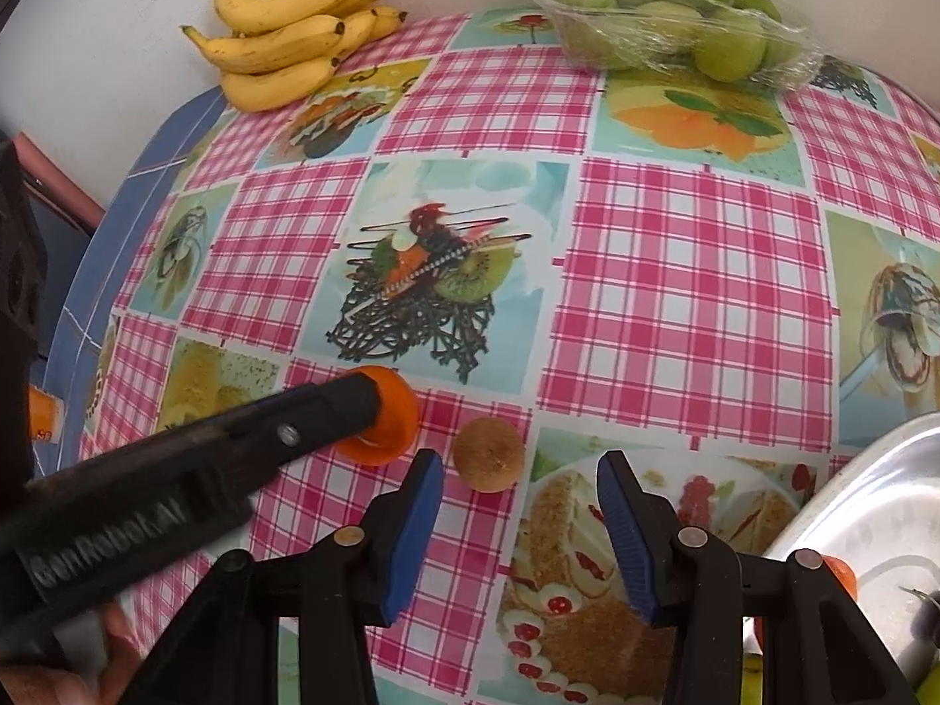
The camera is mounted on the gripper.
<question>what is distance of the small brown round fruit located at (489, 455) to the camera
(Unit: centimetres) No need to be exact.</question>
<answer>13 centimetres.</answer>
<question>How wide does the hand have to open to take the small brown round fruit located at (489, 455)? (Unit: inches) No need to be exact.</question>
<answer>1 inch.</answer>
